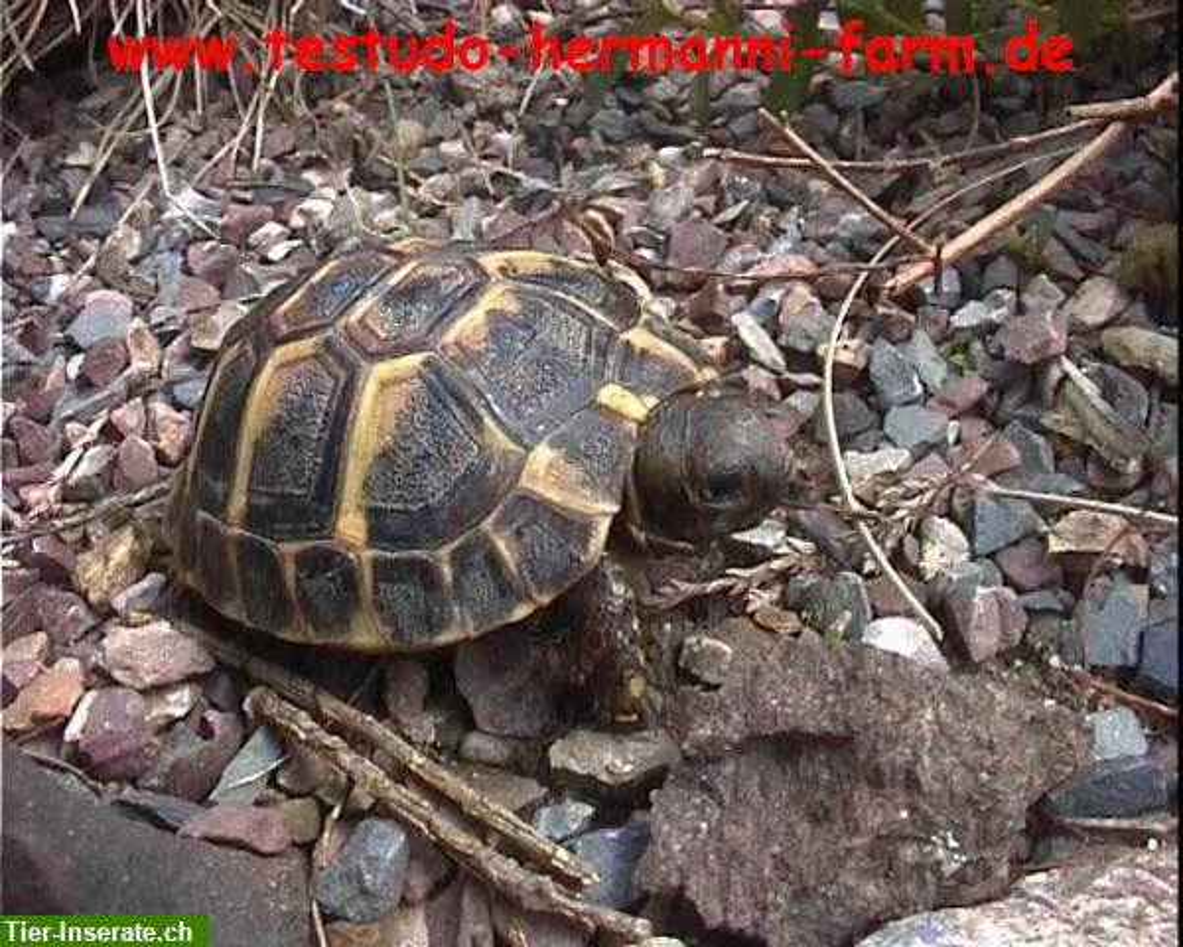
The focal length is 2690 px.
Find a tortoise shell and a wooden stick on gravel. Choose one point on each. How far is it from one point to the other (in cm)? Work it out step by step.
Tortoise shell: at (418, 442), depth ~ 32.4 cm
Wooden stick on gravel: at (401, 756), depth ~ 32.0 cm
Gap in the image plane ~ 3.7 cm
Depth gap = 32.4 - 32.0 = 0.4 cm
Distance = sqrt(gap in the image plane**2 + depth gap**2) = sqrt(3.7**2 + 0.4**2) = 3.7 cm
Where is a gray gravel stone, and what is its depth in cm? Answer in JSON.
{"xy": [1113, 790], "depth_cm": 30.9}
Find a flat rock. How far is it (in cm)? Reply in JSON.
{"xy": [612, 760], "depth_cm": 31.9}
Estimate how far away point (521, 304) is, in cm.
33.6
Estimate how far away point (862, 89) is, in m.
0.428
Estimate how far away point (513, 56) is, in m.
0.461
